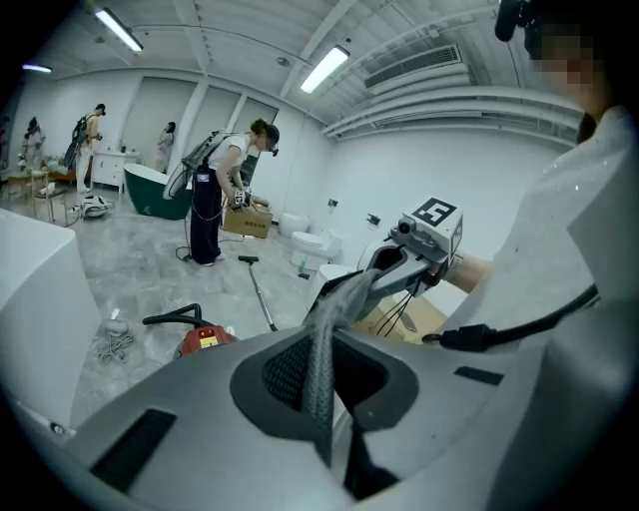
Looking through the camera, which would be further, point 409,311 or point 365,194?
point 365,194

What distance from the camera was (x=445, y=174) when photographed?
115.1cm

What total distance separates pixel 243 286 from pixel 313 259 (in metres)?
1.065

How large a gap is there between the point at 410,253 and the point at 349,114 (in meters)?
3.203

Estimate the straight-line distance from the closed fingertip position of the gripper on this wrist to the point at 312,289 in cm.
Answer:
126.5

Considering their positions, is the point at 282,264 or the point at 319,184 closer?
the point at 282,264

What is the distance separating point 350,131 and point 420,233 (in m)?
3.452

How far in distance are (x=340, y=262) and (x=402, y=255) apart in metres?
2.121

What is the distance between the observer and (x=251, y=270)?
1569 millimetres

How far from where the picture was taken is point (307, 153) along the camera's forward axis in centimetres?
296.7

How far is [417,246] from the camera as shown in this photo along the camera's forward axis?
196 mm

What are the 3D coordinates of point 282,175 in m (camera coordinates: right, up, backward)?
(-0.771, 1.685, -3.002)

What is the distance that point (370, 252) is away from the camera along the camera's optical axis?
227mm

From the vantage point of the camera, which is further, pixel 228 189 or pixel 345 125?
pixel 345 125

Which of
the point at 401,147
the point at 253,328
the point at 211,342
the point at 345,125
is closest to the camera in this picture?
the point at 211,342

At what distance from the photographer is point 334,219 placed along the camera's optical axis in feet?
8.641

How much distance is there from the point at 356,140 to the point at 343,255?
2.241 meters

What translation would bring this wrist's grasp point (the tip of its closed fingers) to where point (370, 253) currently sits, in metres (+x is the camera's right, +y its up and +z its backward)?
(0.074, 0.053, -0.115)

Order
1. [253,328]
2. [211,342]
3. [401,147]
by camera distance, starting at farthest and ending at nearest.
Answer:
[401,147]
[253,328]
[211,342]

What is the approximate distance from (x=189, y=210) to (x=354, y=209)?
102.33 inches

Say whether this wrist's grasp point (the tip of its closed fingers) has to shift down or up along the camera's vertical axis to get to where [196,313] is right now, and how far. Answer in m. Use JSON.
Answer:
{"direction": "down", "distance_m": 0.288}

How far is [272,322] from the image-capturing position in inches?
42.86

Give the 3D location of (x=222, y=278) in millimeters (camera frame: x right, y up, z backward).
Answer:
(-902, -247, -1275)

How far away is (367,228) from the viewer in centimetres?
197.2

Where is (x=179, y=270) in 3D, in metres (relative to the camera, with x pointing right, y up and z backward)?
(-1.254, -0.164, -1.077)

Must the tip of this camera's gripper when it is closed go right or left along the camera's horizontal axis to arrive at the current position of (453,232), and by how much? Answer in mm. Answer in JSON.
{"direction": "right", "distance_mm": 167}

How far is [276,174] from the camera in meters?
2.953
